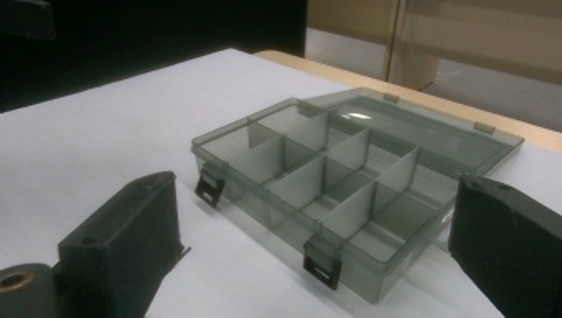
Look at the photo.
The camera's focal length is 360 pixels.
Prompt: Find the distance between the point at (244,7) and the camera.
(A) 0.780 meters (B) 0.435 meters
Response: A

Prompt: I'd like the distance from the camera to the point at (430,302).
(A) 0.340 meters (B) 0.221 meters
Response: B

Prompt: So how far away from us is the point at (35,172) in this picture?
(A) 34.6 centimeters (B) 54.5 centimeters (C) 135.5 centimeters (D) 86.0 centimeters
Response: A

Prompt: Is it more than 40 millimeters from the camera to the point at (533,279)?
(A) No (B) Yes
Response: B

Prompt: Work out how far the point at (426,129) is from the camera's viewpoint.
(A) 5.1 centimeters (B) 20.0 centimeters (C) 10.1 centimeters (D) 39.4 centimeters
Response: D

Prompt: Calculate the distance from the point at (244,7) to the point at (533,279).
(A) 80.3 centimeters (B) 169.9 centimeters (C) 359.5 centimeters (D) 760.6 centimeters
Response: A

